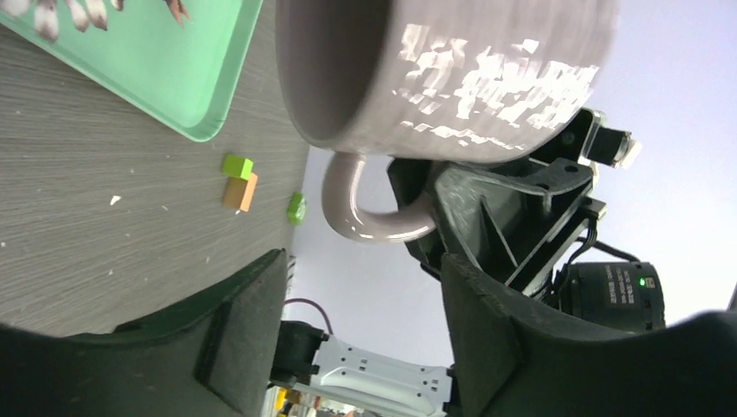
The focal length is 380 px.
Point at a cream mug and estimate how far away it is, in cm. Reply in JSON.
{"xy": [441, 80], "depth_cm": 10.0}
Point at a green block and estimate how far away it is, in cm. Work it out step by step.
Location: (236, 165)
Edge pixels: (223, 163), (251, 170)
Span in the image = √((251 - 223)² + (170 - 163)²) = 29 px
Actual span ≈ 3.3 cm
Distance = focal length · actual span / span in the image = 380 · 3.3 / 29 = 43.2 cm
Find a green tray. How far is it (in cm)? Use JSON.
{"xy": [169, 65], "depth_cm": 31.8}
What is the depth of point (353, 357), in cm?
53.5
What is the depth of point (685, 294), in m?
0.78
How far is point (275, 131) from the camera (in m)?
0.59
